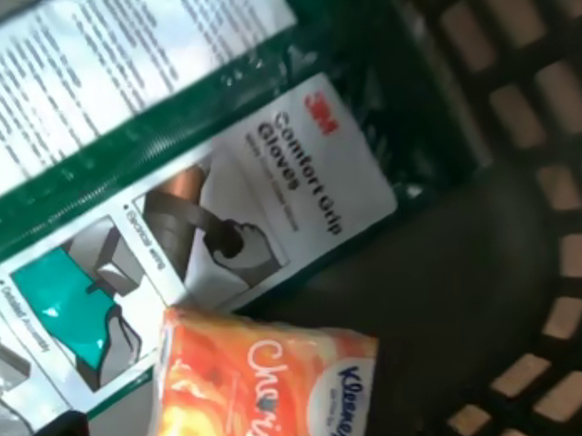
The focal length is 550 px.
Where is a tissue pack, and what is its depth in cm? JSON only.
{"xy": [256, 388], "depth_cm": 17.8}
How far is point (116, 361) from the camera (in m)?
0.189
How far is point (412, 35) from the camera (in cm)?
20.9
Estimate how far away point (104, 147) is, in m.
0.188
